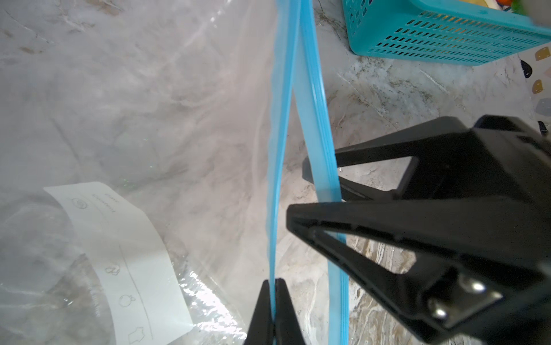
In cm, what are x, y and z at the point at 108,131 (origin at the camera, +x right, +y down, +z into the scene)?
(-15.4, -4.5, 18.3)

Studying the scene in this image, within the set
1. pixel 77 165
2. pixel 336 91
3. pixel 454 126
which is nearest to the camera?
pixel 454 126

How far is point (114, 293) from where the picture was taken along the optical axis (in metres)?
0.170

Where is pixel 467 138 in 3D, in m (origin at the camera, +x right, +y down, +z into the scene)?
(0.092, -0.019, 0.091)

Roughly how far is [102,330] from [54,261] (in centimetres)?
6.7

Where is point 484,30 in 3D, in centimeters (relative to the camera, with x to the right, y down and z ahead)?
(25.7, -17.2, 23.5)

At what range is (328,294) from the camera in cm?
22.4

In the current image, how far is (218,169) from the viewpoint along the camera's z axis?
0.206 m

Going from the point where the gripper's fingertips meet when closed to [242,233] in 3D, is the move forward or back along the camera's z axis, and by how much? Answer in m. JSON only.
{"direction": "forward", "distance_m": 0.112}

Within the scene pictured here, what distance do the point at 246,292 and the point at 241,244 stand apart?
0.045 meters

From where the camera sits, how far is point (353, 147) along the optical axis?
0.110 metres

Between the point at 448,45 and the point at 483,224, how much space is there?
330 mm

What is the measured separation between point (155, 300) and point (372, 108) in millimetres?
334

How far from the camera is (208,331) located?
0.186 metres

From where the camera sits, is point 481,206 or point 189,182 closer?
point 481,206

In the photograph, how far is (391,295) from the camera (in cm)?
8.9

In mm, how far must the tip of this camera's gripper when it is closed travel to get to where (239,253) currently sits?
115

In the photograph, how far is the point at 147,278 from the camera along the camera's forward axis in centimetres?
17.8

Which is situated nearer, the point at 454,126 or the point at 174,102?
the point at 454,126

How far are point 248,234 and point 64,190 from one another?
167 mm

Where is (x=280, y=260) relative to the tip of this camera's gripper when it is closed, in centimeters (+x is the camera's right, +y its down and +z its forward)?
(1.0, 3.0, 12.0)

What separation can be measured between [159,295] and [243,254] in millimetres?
83

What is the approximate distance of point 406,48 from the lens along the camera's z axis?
26.4 centimetres

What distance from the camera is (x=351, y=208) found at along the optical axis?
7.9cm

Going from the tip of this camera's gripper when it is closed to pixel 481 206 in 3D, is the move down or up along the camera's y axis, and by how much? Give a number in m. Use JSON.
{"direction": "up", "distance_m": 0.044}

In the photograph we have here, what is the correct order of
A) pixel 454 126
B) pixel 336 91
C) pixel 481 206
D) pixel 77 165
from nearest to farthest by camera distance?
pixel 481 206 < pixel 454 126 < pixel 77 165 < pixel 336 91

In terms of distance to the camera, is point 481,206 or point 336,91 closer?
point 481,206
